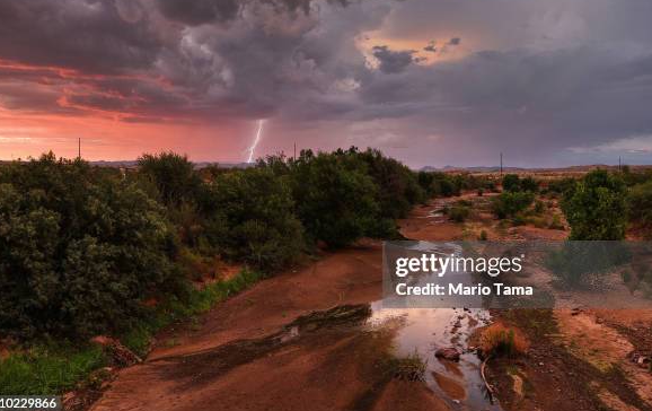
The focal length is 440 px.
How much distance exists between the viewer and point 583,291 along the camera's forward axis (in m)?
16.6

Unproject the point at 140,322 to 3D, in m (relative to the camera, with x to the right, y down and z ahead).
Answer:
(-5.32, 3.35, 12.68)

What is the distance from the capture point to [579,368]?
10.7 metres

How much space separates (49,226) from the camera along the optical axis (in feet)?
35.3

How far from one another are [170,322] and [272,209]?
9.06 metres

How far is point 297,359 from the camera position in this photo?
11292 mm

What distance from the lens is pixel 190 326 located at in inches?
545

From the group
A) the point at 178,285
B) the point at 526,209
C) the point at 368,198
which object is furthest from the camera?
the point at 526,209

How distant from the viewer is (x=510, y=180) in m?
73.9

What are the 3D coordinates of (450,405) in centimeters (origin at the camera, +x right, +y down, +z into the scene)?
(255, 410, 915)

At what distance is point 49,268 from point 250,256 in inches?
397

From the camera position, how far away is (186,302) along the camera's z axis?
15.2 m

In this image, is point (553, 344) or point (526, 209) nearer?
point (553, 344)

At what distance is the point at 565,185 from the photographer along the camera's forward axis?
6909cm

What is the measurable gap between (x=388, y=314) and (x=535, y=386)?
6089 millimetres

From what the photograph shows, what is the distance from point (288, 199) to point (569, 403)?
1629 cm

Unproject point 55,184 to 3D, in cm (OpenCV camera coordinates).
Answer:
(-727, -56, 1183)

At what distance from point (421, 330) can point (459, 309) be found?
2.87 metres

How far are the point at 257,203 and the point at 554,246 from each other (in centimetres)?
1454

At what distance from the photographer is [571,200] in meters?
18.3

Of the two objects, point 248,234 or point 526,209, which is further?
point 526,209

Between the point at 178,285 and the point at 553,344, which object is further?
the point at 178,285

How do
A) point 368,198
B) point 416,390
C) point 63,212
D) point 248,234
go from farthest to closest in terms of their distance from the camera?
point 368,198, point 248,234, point 63,212, point 416,390
